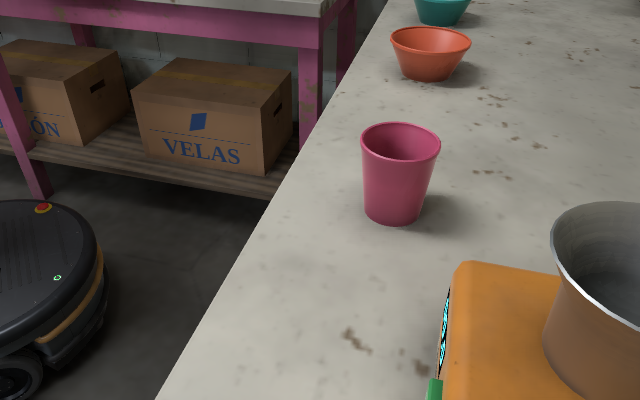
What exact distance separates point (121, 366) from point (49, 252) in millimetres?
365

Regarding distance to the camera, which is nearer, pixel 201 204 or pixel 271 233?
pixel 271 233

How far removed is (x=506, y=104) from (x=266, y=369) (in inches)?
21.89

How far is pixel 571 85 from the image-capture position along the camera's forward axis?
0.791 m

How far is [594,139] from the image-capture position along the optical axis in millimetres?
650

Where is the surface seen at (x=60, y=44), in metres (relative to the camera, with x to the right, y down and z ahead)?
(-1.047, -0.627, 1.972)

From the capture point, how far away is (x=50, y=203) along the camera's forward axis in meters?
1.489

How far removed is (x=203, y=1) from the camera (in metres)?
1.233

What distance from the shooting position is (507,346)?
0.287 m

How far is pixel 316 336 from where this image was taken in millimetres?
389

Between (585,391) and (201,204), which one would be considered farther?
(201,204)

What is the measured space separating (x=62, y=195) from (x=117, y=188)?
0.209 meters

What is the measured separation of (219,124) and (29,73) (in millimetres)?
736

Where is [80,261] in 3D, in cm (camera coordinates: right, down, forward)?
(-63.2, 16.2, 129.0)

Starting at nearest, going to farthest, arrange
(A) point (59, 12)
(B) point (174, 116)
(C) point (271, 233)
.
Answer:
(C) point (271, 233), (A) point (59, 12), (B) point (174, 116)

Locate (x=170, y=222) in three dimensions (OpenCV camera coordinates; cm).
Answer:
(-56.0, 8.4, 183.1)

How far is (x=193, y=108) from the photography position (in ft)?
5.256

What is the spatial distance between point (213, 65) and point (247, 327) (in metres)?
1.578

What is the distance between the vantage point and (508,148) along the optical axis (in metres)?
0.628

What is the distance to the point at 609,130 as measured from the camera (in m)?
0.670

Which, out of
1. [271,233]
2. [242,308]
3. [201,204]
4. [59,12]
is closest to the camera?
[242,308]

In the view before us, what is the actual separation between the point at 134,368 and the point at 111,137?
950 millimetres

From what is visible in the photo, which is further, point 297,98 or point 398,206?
point 297,98
